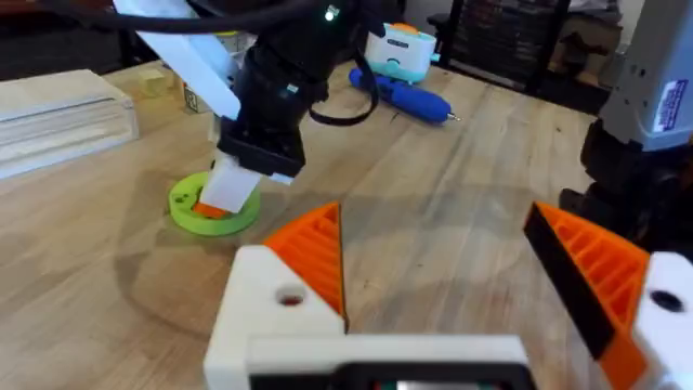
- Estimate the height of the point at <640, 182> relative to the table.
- 11.3 centimetres
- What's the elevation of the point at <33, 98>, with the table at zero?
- 5.2 centimetres
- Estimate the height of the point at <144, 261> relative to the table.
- 0.0 centimetres
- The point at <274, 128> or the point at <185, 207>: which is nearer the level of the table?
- The point at <185, 207>
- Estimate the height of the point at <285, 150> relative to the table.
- 12.8 centimetres
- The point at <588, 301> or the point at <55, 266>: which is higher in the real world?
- The point at <588, 301>
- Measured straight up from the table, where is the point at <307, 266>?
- 19.0 centimetres
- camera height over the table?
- 28.0 centimetres
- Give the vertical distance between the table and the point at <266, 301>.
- 19.5 centimetres
